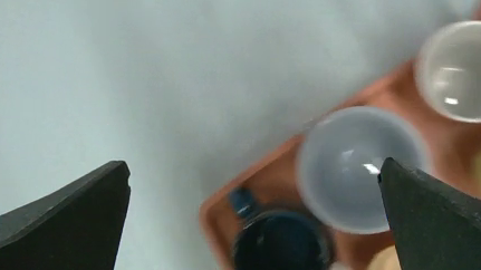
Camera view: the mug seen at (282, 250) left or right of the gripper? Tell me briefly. Should be right.
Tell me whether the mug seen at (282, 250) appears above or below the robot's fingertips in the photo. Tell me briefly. The mug seen at (282, 250) appears below the robot's fingertips in the photo.
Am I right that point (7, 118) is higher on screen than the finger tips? Yes.
